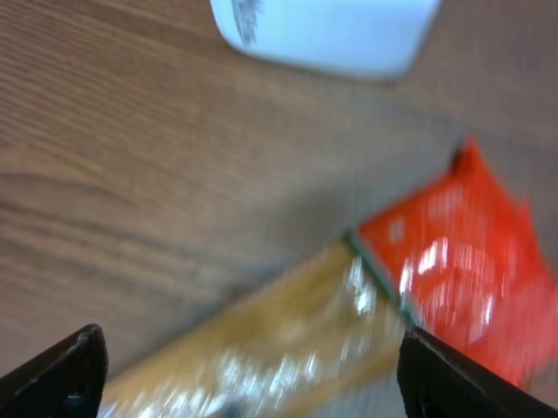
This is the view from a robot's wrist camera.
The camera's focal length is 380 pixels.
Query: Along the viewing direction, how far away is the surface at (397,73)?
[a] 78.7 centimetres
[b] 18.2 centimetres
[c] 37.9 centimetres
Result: b
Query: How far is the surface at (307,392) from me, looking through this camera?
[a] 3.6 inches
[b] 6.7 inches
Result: b
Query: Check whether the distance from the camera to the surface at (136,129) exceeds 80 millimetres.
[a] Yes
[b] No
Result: a
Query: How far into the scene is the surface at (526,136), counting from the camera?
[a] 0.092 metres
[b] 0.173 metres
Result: b
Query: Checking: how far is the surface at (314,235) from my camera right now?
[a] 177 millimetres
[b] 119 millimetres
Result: a
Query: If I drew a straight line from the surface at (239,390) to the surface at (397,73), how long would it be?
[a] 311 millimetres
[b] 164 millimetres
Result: b
